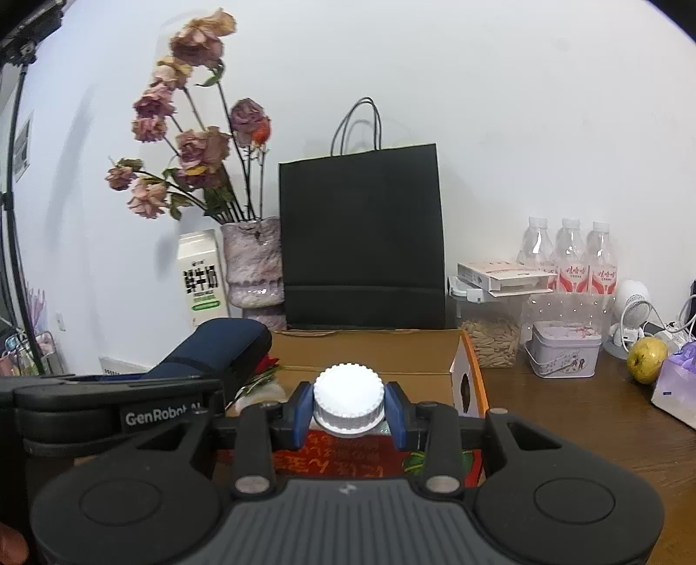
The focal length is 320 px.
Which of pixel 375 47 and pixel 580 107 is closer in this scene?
pixel 580 107

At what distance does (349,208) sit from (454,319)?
0.222m

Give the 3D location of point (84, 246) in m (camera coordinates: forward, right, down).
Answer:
(0.835, -0.936, -0.235)

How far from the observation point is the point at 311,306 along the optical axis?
0.509 m

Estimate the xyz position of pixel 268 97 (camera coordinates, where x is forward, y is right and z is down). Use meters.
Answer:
(0.525, -0.162, -0.430)

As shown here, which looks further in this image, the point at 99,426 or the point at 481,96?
the point at 481,96

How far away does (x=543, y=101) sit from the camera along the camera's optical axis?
38.7cm

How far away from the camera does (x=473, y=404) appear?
28.4 centimetres

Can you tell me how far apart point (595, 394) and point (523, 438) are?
0.399 meters

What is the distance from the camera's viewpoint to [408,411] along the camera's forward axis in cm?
10.4

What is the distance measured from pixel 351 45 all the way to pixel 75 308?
132.4 cm

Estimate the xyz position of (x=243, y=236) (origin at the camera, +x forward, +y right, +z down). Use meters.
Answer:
(0.491, -0.170, -0.123)

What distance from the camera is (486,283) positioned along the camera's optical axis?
0.394 m

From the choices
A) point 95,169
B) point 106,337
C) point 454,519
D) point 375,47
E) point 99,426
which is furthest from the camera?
point 106,337

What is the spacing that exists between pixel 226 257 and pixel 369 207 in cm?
25.6

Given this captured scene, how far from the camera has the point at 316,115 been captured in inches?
20.28

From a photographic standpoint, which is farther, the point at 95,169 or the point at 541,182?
the point at 95,169

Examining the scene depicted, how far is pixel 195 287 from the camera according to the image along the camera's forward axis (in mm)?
504

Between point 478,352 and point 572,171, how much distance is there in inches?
13.89

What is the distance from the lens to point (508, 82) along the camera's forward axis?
1.299 feet

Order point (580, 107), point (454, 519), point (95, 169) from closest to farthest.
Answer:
point (454, 519) → point (580, 107) → point (95, 169)

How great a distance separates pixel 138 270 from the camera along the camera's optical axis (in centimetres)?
77.0

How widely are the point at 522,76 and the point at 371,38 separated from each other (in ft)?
0.917
